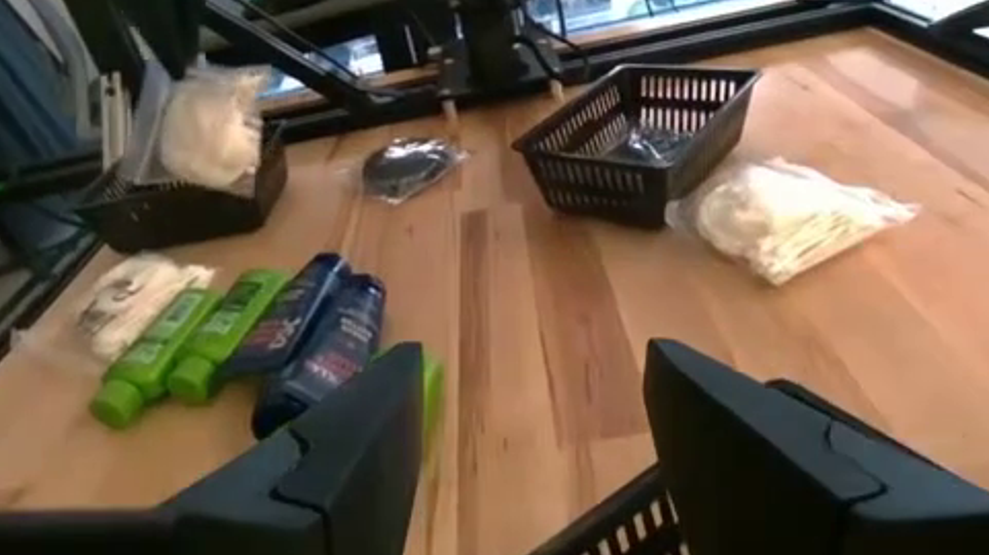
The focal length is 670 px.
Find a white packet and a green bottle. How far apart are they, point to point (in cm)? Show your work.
White packet: pixel (778, 214), depth ≈ 36.3 cm
Green bottle: pixel (192, 381), depth ≈ 34.9 cm
Offset in the image plane ≈ 32.5 cm
Depth offset = 36.3 − 34.9 = 1.4 cm
Straight-line distance = √(offset in the image plane² + depth offset²) = √(32.5² + 1.4²) = 32.5 cm
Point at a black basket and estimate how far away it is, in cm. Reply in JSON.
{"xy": [667, 101], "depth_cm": 51.0}
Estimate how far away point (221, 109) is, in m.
0.440
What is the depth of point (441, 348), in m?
0.361
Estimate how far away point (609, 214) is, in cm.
42.4
